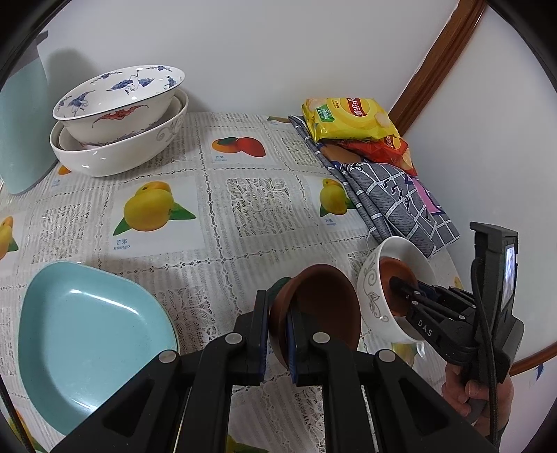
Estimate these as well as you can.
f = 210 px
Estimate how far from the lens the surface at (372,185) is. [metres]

Looks like 0.276m.

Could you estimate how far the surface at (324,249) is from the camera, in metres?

The surface at (324,249) sits about 0.248m away.

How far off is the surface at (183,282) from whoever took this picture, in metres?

Approximately 0.175m.

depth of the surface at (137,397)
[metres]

It's roughly 0.044m from the lens.

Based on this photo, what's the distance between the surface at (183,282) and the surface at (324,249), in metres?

About 0.159m, straight-line.

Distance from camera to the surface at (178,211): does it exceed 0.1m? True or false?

true

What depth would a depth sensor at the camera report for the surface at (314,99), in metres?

Depth: 0.346m.

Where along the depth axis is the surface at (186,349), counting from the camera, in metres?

That's 0.149m.

